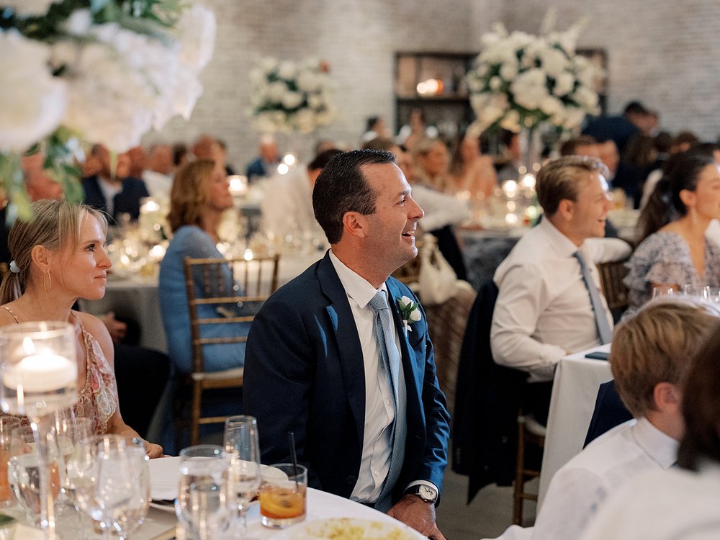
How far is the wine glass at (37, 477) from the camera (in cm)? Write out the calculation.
Opposite edges: (35, 442), (44, 529)
True size ≈ 15.0 cm
Size in the image = √((44 − 35)² + (529 − 442)²) = 87 px
Focal length ≈ 880 px
Distance from the camera = focal length × true size / size in the image = 880 × 15.0 / 87 = 151.7 cm
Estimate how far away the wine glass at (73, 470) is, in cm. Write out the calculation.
Opposite edges: (71, 413), (80, 535)
True size ≈ 21.9 cm
Size in the image = √((80 − 71)² + (535 − 413)²) = 122 px
Distance from the camera = focal length × true size / size in the image = 880 × 21.9 / 122 = 158.0 cm
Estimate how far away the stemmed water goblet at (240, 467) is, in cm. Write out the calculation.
Opposite edges: (232, 416), (243, 536)
True size ≈ 21.3 cm
Size in the image = √((243 − 232)² + (536 − 416)²) = 121 px
Distance from the camera = focal length × true size / size in the image = 880 × 21.3 / 121 = 154.9 cm
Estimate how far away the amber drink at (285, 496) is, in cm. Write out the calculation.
Opposite edges: (282, 463), (282, 528)
True size ≈ 11.7 cm
Size in the image = 528 − 463 = 65 px
Distance from the camera = focal length × true size / size in the image = 880 × 11.7 / 65 = 158.4 cm
